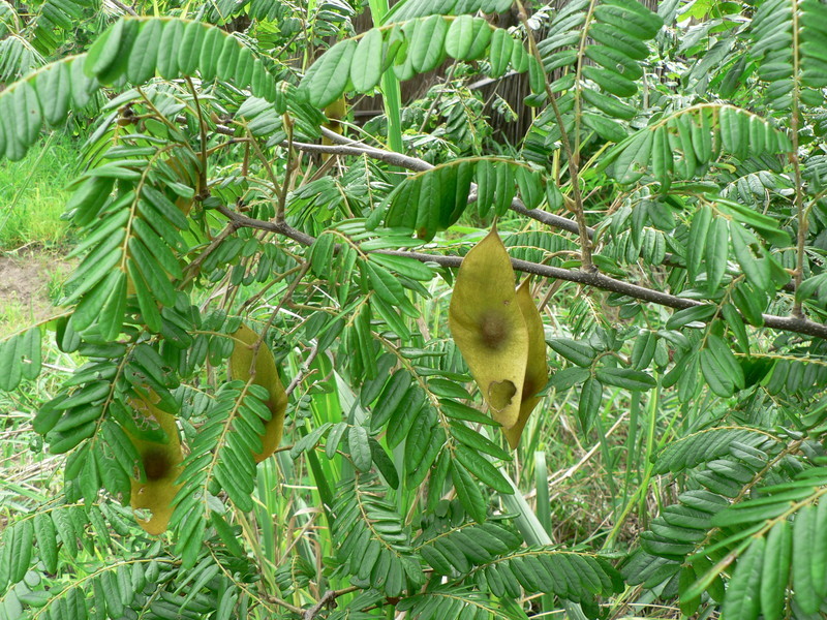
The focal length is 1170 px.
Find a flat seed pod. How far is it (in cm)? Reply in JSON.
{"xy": [491, 328], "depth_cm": 45.5}
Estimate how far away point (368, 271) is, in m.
0.451
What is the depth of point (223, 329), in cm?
51.4
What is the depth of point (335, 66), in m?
0.420
